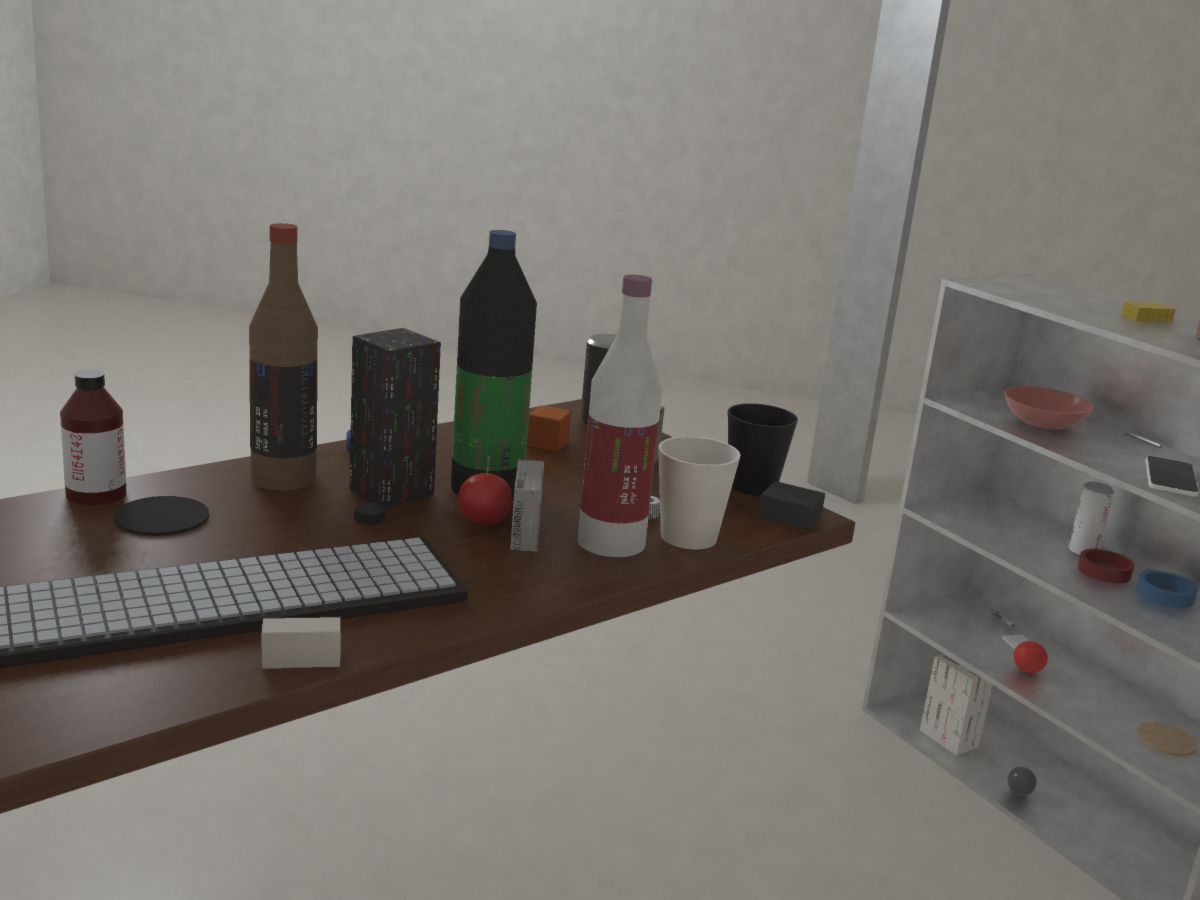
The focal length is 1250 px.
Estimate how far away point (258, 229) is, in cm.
498.0
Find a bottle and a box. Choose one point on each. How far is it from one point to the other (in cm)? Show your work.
Bottle: at (283, 374), depth ~ 140.5 cm
Box: at (527, 505), depth ~ 133.8 cm
Difference across the image ~ 31.3 cm
Depth difference = 140.5 - 133.8 = 6.7 cm
Total distance = sqrt(difference across the image**2 + depth difference**2) = sqrt(31.3**2 + 6.7**2) = 32.0 cm
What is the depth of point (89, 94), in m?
4.960
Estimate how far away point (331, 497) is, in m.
1.447
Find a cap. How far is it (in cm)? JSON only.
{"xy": [369, 513], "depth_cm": 138.5}
